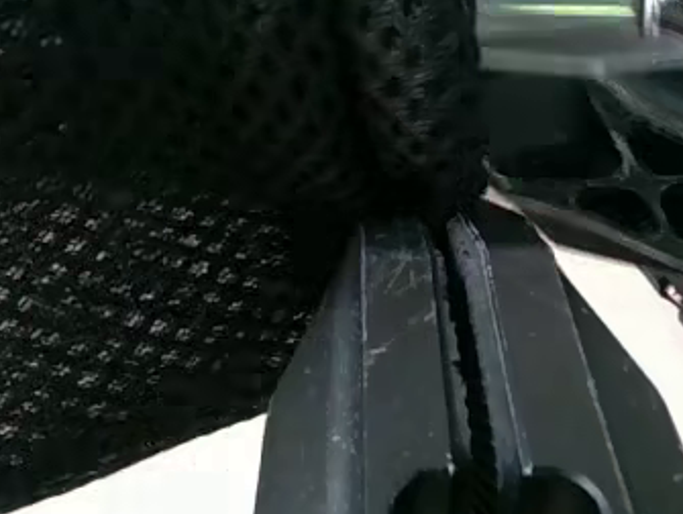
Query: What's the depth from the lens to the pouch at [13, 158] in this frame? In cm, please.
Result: Looks like 8.2 centimeters.
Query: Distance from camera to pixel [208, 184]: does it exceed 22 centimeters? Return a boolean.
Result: False
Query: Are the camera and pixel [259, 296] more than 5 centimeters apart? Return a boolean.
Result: True
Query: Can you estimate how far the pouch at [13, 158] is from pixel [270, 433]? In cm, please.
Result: ~4.0 centimeters
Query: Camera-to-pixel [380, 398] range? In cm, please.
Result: 6.2 centimeters, roughly.
